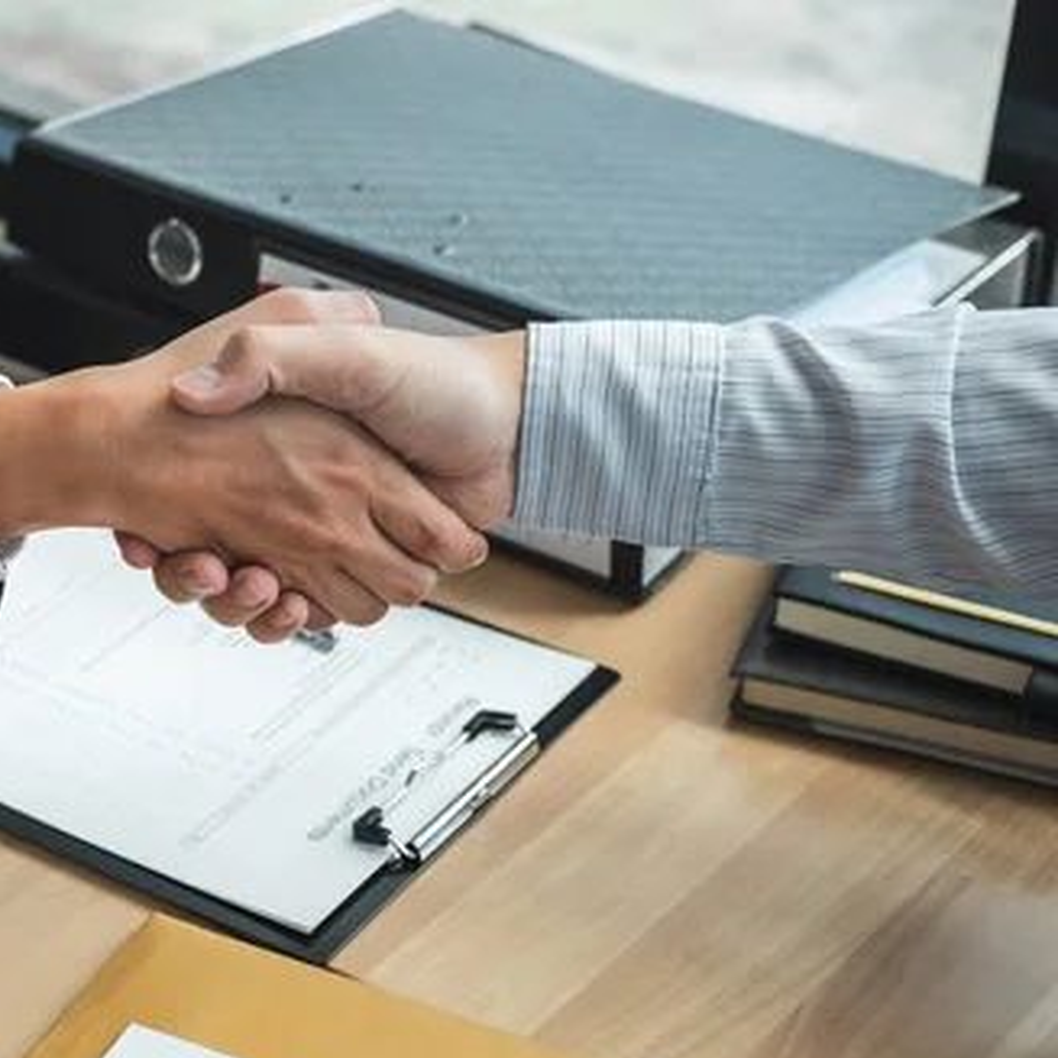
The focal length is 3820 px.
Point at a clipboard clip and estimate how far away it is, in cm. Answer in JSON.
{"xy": [464, 804], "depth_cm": 145.7}
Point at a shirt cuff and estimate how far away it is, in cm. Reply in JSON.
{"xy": [619, 428], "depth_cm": 150.1}
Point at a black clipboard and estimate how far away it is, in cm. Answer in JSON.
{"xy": [131, 868], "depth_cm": 143.1}
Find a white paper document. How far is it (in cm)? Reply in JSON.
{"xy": [182, 726], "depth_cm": 151.4}
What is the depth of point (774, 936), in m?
1.407
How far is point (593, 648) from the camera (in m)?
1.570
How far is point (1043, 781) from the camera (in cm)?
147.1
